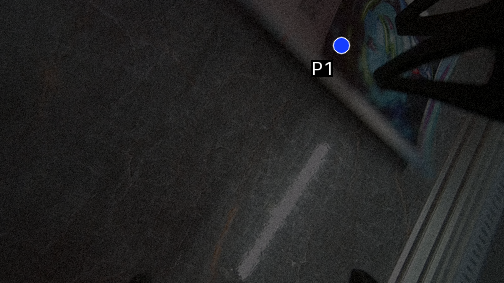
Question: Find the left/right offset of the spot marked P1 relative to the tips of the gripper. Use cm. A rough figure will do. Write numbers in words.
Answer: Ten centimetres to the right.

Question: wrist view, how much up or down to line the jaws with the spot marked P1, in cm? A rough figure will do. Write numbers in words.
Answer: Nine centimetres up.

